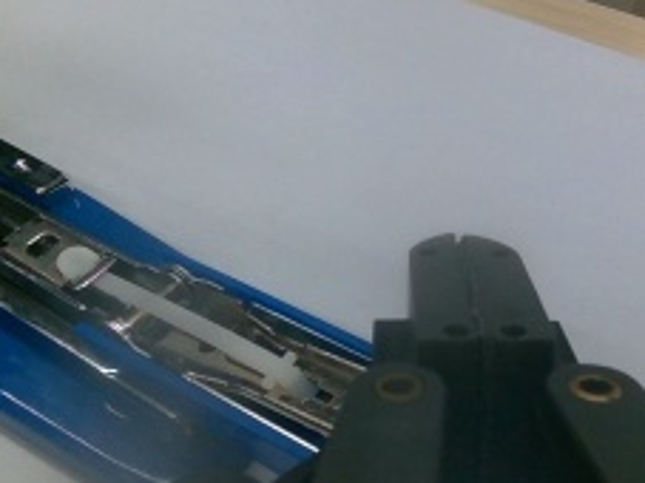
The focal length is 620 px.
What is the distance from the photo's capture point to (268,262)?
174 mm

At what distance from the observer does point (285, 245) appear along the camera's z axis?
0.179 meters

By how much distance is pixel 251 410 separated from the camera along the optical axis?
0.098 metres

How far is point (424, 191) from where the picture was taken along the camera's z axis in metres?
0.197

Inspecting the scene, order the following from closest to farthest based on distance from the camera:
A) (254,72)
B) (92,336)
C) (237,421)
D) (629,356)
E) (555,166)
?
1. (237,421)
2. (92,336)
3. (629,356)
4. (555,166)
5. (254,72)

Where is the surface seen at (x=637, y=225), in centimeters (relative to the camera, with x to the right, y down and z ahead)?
(10.0, -0.5, 18.5)

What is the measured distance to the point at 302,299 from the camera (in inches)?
6.49

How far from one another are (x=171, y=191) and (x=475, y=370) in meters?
0.143

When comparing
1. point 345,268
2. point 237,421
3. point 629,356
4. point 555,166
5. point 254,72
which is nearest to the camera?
point 237,421

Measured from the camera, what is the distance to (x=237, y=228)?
0.184 metres

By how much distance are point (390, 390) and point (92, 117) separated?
186 mm

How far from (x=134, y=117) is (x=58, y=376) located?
0.114 meters

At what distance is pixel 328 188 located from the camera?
19.7 cm

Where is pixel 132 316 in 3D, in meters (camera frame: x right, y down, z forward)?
(-0.035, 0.014, 0.119)

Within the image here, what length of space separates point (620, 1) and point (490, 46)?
46.69 inches

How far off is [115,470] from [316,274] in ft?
0.233

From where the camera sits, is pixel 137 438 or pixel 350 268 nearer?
pixel 137 438

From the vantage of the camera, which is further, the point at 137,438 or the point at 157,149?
the point at 157,149

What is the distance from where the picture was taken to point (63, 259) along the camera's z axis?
5.23 inches

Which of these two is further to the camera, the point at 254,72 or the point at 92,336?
the point at 254,72

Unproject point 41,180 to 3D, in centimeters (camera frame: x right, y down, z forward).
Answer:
(-7.3, -1.6, 17.3)

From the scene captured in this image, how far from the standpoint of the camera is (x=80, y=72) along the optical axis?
0.803 feet

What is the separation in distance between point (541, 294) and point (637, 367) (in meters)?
0.032
